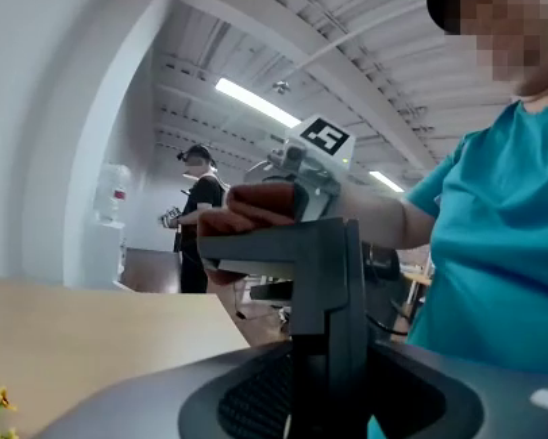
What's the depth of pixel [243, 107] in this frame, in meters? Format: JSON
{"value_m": 3.25}

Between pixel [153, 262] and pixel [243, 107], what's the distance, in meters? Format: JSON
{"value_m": 2.98}

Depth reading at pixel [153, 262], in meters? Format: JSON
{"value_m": 3.36}

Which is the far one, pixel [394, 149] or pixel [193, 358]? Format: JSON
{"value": "pixel [394, 149]"}

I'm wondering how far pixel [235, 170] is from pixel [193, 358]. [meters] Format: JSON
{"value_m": 5.69}

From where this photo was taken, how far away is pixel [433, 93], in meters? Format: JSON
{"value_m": 1.69}

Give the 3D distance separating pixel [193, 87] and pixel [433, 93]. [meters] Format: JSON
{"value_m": 3.33}

